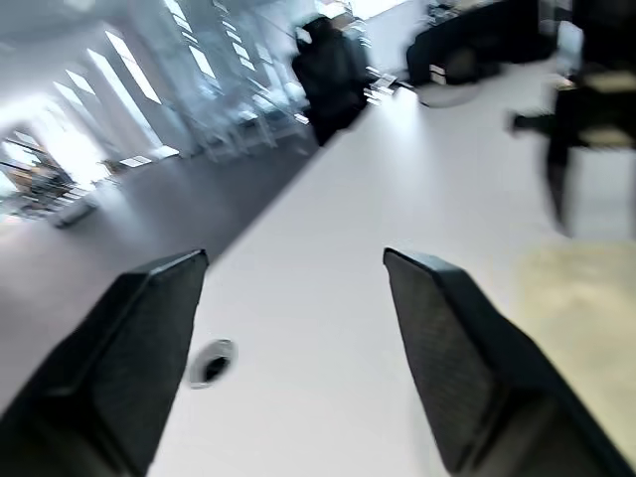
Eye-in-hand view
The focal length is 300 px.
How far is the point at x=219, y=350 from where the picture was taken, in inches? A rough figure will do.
Around 14 inches.
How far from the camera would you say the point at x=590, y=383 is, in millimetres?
It's roughly 184 millimetres from the lens.
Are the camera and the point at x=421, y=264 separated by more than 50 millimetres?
Yes
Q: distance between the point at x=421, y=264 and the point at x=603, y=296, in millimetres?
They're about 244 millimetres apart.
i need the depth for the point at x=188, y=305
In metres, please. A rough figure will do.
0.09 metres.
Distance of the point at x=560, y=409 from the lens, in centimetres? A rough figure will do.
4 centimetres, roughly.
